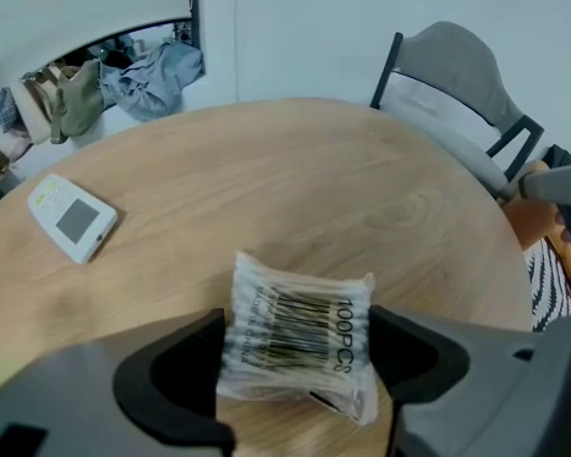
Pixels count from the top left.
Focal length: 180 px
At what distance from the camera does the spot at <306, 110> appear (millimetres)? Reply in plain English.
268 mm from the camera.
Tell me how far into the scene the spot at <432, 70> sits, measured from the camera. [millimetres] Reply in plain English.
Looks like 398 mm.
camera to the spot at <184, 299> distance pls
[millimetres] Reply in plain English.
Roughly 108 mm.
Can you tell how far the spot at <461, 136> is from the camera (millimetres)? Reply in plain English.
About 355 mm.
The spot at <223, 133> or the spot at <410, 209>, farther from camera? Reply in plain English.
The more distant is the spot at <223, 133>.
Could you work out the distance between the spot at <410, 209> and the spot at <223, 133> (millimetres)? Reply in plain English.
I'd say 236 mm.
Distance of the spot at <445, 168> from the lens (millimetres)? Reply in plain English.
The depth is 226 mm.
